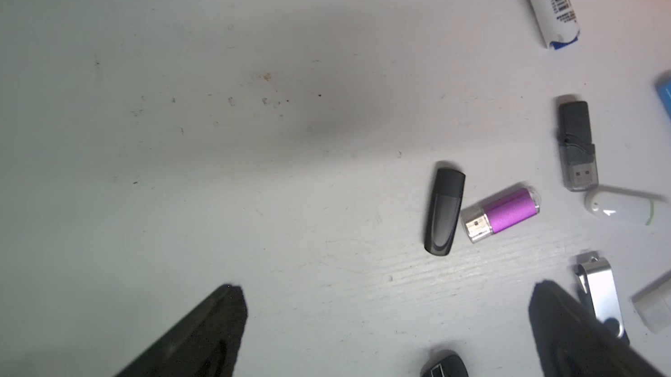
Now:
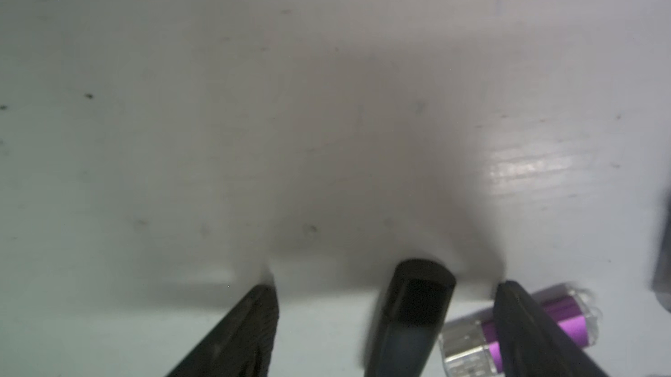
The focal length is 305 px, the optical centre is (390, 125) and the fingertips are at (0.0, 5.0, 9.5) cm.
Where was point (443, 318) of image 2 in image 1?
[462, 194]
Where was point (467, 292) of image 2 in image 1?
[471, 186]
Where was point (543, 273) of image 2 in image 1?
[508, 176]
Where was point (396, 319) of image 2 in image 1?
[440, 192]
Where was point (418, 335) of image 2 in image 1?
[451, 201]
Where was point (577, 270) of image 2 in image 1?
[524, 174]
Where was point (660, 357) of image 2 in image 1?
[584, 233]
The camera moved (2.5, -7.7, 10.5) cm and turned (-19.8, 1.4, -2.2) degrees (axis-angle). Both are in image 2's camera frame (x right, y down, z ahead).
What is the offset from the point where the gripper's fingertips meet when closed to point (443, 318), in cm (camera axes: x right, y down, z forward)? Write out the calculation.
In image 1: (462, 194)
Lens distortion: small
With the camera's turn undone = (462, 194) rotated by (19.8, -1.4, 2.2) degrees = (452, 90)
Parallax in y = 90 − 318 = -228 px
Pixels from centre = 90 − 125 = -35 px
Depth = (focal length × move down − pixels from centre × move ahead) ÷ parallax = (305 × (-7.7) − (-35) × 10.5) ÷ (-228) = (-2348.5 − (-367.5)) ÷ (-228) = -1981 ÷ (-228) = 8.7 cm
Right of the camera ≈ 1.5 cm
Down from the camera ≈ 5.2 cm
From the fingertips = (right, down, depth) − fingertips = (1.5, 5.2, 8.7) − (0.0, 5.0, 9.5) = (1.5, 0.2, -0.8) cm
Between the fingers? yes
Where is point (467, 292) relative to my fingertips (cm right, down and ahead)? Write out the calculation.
In image 1: (471, 186)
Lens distortion: small
With the camera's turn undone = (471, 186) rotated by (19.8, -1.4, 2.2) degrees = (462, 82)
Parallax in y = 82 − 292 = -210 px
Pixels from centre = 82 − 125 = -43 px
Depth = (focal length × move down − pixels from centre × move ahead) ÷ parallax = (305 × (-7.7) − (-43) × 10.5) ÷ (-210) = (-2348.5 − (-451.5)) ÷ (-210) = -1897 ÷ (-210) = 9.0 cm
Right of the camera ≈ 2.3 cm
Down from the camera ≈ 4.7 cm
From the fingertips = (right, down, depth) − fingertips = (2.3, 4.7, 9.0) − (0.0, 5.0, 9.5) = (2.3, -0.3, -0.5) cm
Between the fingers? maybe
